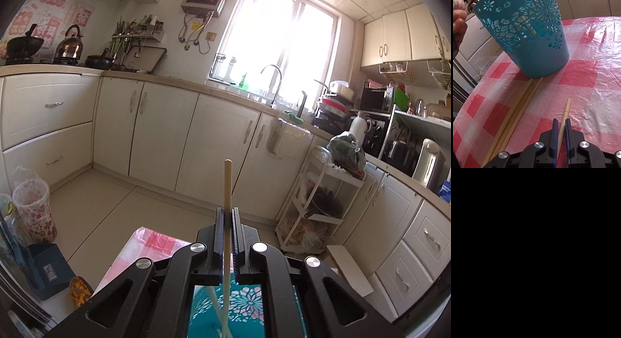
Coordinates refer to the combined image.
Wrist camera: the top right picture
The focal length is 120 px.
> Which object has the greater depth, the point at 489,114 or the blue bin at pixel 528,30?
I think the point at 489,114.
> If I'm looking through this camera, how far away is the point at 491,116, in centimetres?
About 19.9 centimetres from the camera.
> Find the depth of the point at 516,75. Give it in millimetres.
About 246 millimetres from the camera.
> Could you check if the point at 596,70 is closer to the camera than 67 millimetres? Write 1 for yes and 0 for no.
0
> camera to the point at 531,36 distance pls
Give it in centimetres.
That's 14.4 centimetres.
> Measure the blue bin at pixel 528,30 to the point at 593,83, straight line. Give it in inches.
I'd say 4.3 inches.
